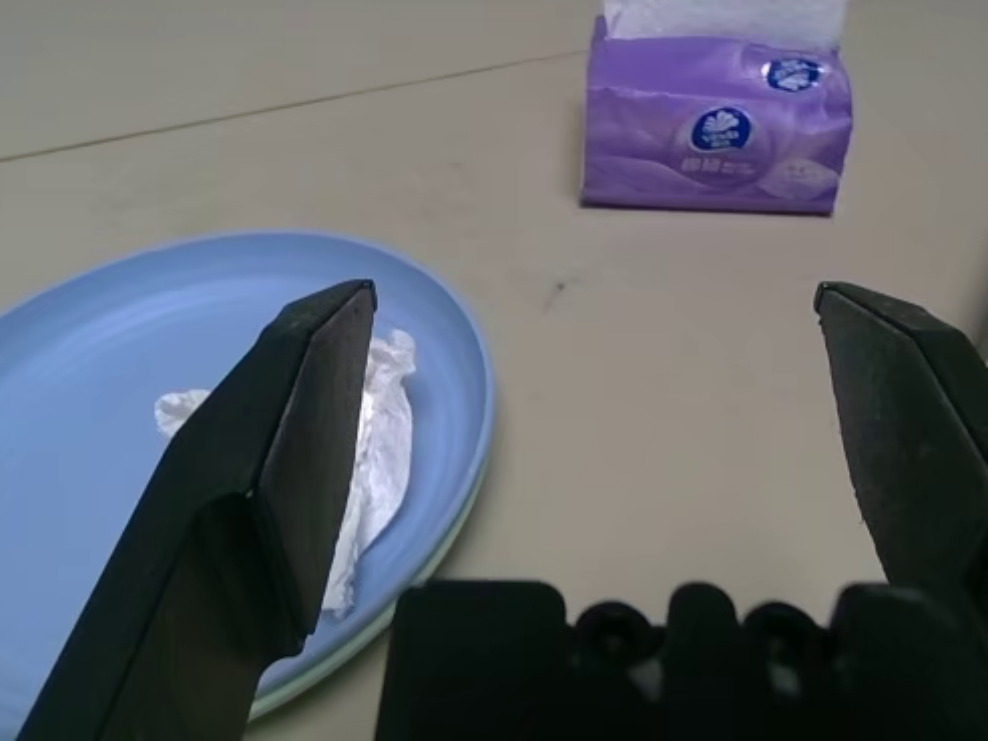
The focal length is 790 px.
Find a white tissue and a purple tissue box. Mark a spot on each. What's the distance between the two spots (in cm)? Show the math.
White tissue: pixel (645, 7), depth ≈ 36.2 cm
Purple tissue box: pixel (697, 123), depth ≈ 33.8 cm
Offset across the image ≈ 6.1 cm
Depth offset = 36.2 - 33.8 = 2.4 cm
Total distance = sqrt(offset across the image^2 + depth offset^2) = sqrt(6.1^2 + 2.4^2) = 6.6 cm
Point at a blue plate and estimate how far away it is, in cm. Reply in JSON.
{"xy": [29, 440], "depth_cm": 25.4}
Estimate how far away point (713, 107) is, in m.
0.335
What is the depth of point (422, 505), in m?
0.222
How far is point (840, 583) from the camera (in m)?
0.220
